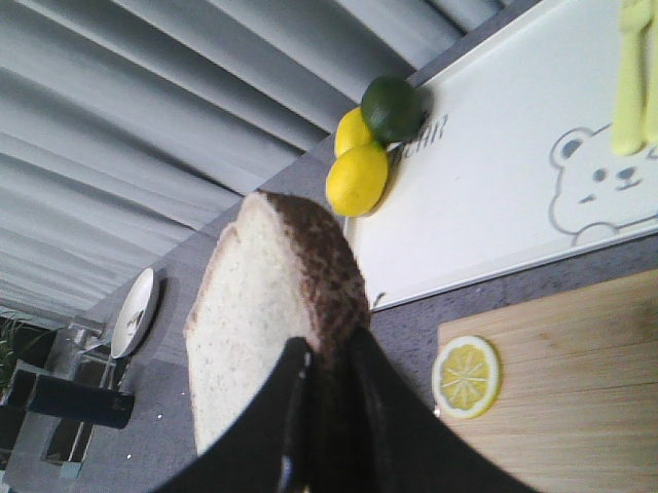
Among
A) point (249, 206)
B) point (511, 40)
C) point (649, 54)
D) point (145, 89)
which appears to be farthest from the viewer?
point (145, 89)

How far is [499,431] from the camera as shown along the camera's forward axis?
0.33 meters

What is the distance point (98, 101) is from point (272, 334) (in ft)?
2.45

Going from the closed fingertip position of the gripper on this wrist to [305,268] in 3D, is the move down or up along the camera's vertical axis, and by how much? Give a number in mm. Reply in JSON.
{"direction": "up", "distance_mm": 24}

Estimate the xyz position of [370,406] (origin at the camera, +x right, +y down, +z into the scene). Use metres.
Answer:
(0.007, 0.028, 0.082)

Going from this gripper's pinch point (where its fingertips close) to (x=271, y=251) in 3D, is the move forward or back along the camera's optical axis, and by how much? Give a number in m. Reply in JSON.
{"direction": "forward", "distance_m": 0.021}

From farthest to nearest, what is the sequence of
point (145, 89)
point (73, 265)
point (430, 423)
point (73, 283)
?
1. point (73, 283)
2. point (73, 265)
3. point (145, 89)
4. point (430, 423)

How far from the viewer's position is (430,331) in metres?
0.44

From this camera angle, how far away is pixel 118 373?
1.18m

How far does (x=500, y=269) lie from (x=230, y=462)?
35.3 cm

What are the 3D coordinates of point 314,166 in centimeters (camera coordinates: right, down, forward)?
(-1.7, -10.2, 75.7)

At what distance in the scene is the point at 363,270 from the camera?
54.9 cm

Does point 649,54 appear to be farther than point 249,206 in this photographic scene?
Yes

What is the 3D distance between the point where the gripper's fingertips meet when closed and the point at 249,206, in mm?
61

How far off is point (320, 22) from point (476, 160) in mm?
287

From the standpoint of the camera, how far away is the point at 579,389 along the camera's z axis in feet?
0.98

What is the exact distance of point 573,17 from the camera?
1.472 ft

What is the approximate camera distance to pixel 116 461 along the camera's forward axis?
3.141 feet

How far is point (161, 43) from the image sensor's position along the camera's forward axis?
0.69 metres

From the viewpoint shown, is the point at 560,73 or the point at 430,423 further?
the point at 560,73

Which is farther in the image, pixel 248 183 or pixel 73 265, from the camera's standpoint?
pixel 73 265

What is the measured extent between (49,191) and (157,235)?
238 mm

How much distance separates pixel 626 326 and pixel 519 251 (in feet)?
0.36

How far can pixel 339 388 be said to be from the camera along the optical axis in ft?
0.34

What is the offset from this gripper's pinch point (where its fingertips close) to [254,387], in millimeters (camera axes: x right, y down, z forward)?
(-25, 16, 41)

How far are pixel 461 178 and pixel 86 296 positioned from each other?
155.2 centimetres

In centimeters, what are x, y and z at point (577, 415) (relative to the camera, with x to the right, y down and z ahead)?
(14.5, 10.4, 29.5)
